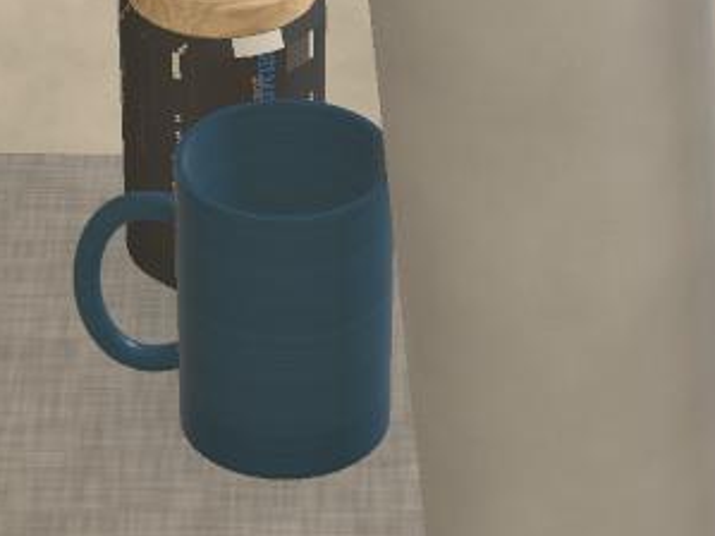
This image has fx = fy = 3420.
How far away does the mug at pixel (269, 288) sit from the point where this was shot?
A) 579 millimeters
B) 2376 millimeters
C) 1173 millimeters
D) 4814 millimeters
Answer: C
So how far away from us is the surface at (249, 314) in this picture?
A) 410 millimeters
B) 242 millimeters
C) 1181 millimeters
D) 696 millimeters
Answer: C
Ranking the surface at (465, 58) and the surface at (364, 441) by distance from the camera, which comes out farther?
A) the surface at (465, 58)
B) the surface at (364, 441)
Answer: B
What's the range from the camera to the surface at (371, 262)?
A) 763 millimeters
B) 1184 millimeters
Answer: B
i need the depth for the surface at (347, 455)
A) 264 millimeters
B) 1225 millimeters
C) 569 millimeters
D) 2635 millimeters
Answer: B
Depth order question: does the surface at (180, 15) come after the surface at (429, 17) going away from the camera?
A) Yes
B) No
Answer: A
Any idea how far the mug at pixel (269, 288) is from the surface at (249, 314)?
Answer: 14 millimeters
